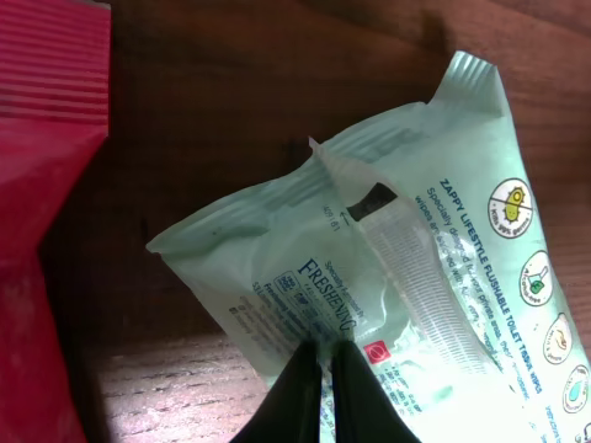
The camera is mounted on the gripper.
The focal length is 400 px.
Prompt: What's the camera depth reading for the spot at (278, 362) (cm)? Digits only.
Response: 9.3

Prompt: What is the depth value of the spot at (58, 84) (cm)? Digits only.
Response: 6.9

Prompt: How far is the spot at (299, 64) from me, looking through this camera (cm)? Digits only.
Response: 9.3

